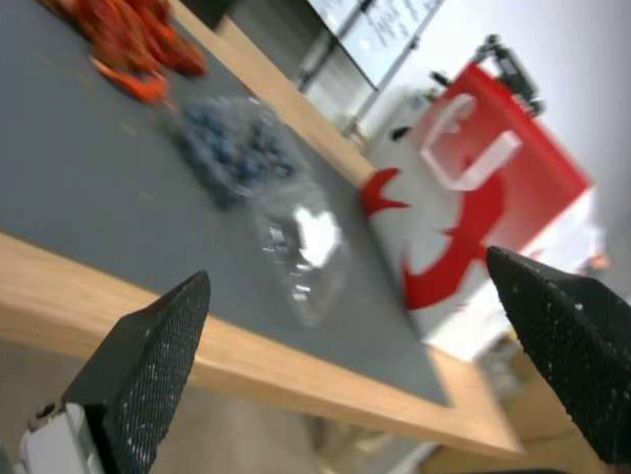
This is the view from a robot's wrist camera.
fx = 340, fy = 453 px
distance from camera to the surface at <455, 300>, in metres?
About 0.503 metres

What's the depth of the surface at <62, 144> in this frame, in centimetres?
About 22.5 centimetres

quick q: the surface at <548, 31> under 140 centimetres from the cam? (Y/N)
N

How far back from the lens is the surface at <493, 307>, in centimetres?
About 56.7 centimetres

